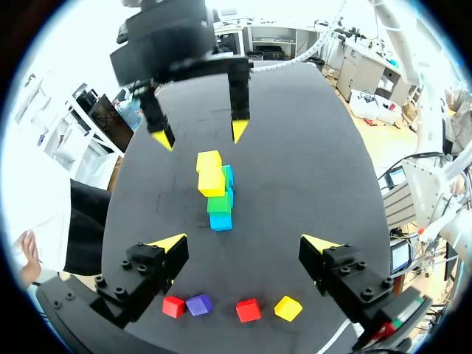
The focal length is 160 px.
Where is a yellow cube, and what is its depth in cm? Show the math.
Pixel: (209, 158)
Edge pixels: (196, 163), (220, 157)
Apparent size = sqrt((220 - 196)^2 + (163 - 157)^2) = 25 px
Actual size: about 3.6 cm
Depth = focal length * actual size / apparent size = 160 * 3.6 / 25 = 23.0 cm
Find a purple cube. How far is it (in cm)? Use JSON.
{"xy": [200, 305], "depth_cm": 17.6}
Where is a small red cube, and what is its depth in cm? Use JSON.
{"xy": [248, 310], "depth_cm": 17.1}
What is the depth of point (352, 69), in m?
1.12
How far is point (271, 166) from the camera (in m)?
0.30
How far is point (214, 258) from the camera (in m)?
0.24
